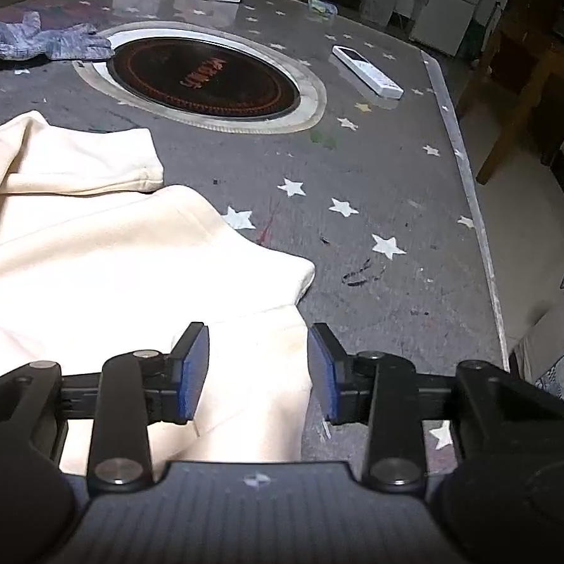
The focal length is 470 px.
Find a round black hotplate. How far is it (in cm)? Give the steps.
Position in the image: (184, 73)
Opposite edges: (110, 61), (298, 95)
Apparent size = √((298 − 110)² + (95 − 61)²) = 191 px
Actual size ≈ 23.2 cm
Depth = focal length × actual size / apparent size = 470 × 23.2 / 191 = 57.1 cm
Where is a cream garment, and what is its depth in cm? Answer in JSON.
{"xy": [15, 245], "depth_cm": 25.9}
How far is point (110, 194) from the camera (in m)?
0.319
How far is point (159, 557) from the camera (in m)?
0.040
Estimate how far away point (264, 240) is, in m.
0.339
